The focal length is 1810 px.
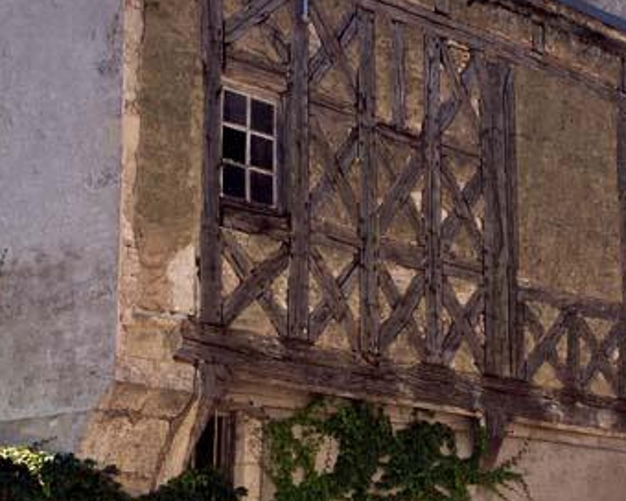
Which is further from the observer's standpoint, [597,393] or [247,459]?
[597,393]

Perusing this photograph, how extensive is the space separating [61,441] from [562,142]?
17.0 feet

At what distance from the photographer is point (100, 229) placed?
10.9 m

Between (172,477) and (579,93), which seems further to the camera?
(579,93)

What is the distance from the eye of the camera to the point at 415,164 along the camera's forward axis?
42.0 ft

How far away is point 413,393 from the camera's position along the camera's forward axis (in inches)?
491

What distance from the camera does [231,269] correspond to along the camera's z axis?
11.4 m

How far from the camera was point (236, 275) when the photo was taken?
11.4 meters

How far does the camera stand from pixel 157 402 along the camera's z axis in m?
10.8

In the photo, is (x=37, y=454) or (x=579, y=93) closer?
(x=37, y=454)

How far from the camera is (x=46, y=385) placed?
11143mm

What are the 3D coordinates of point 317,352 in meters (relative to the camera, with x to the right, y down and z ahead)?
(0.03, 0.66, 11.81)

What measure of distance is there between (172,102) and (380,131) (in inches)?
75.4

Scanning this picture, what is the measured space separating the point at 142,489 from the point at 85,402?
2.17 ft

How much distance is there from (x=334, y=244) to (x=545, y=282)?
7.90 ft

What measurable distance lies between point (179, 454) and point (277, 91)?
97.5 inches

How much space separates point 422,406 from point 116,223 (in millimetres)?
2929

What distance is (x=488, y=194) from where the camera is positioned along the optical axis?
44.0 feet

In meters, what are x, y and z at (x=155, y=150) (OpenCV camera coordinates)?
(-0.96, -0.61, 11.03)

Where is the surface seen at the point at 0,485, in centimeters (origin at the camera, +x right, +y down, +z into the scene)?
(-174, 131, 1023)

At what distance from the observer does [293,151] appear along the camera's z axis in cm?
1192
